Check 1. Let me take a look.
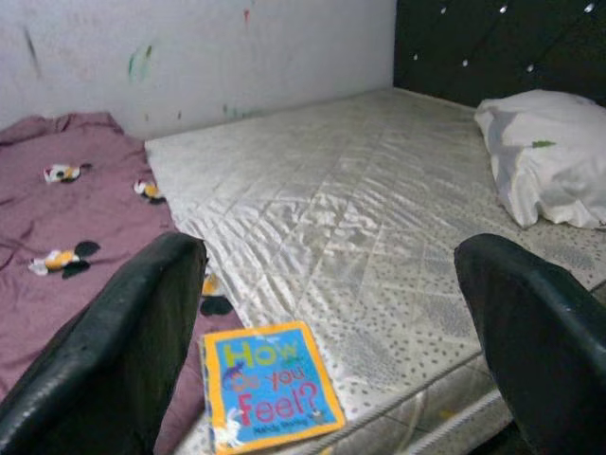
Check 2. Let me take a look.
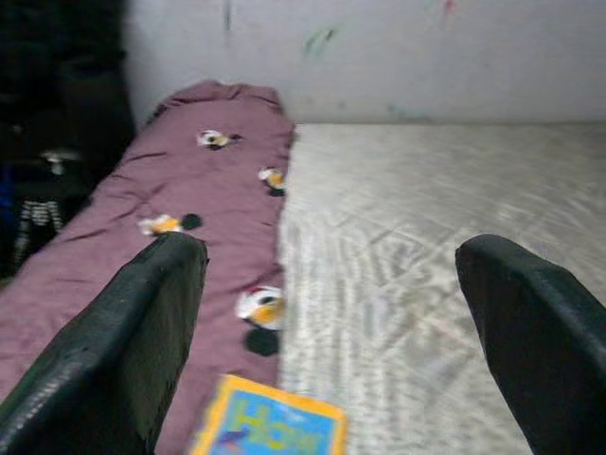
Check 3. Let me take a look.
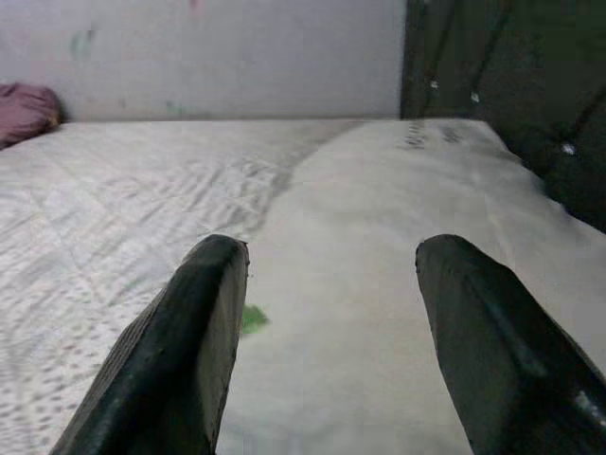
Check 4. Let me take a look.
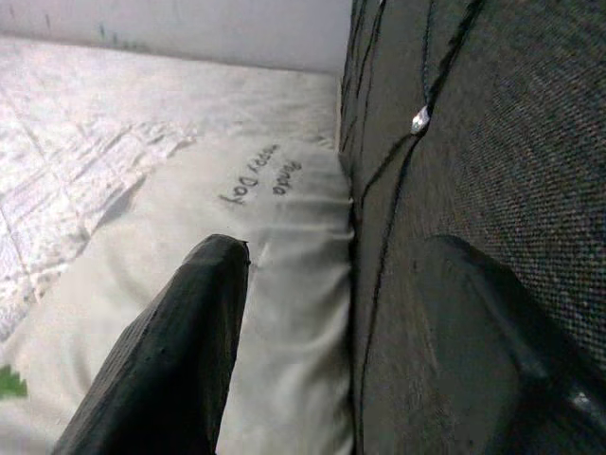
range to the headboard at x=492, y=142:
124 millimetres
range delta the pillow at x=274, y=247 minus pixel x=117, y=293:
55 millimetres
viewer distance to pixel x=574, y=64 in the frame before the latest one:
391 millimetres
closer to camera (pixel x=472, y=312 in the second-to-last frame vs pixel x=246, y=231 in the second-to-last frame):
pixel x=472, y=312 in the second-to-last frame
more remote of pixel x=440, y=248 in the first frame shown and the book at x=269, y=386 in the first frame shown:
pixel x=440, y=248 in the first frame shown
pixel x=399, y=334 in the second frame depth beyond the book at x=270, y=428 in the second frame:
136 millimetres
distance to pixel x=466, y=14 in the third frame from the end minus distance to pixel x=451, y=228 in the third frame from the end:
414 millimetres
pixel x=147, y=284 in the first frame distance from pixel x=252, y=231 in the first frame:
788 millimetres
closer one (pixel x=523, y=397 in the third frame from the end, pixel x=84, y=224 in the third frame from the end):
pixel x=523, y=397 in the third frame from the end
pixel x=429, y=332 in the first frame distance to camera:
583 millimetres
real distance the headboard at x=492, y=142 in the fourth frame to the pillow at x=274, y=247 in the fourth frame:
274 millimetres
